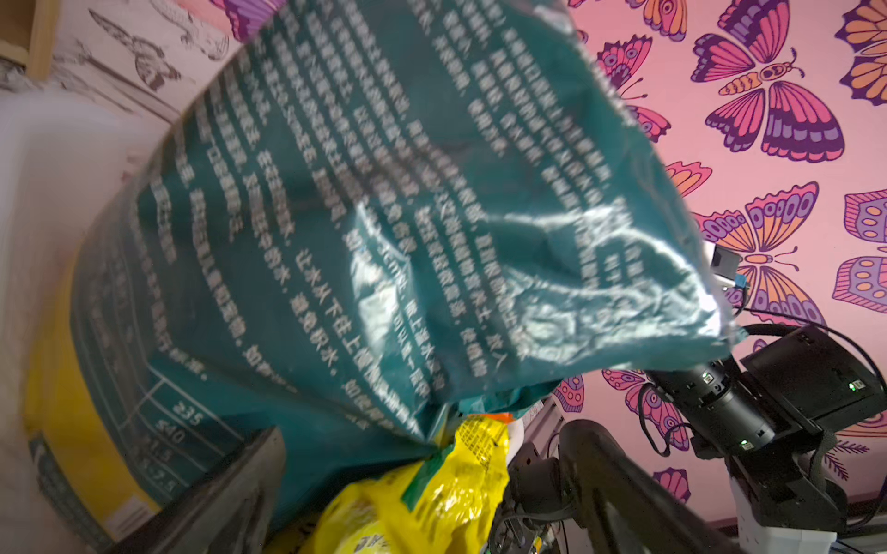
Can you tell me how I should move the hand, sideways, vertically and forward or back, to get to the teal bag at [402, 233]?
Left: 0.008 meters, up: 0.058 meters, forward: 0.018 meters.

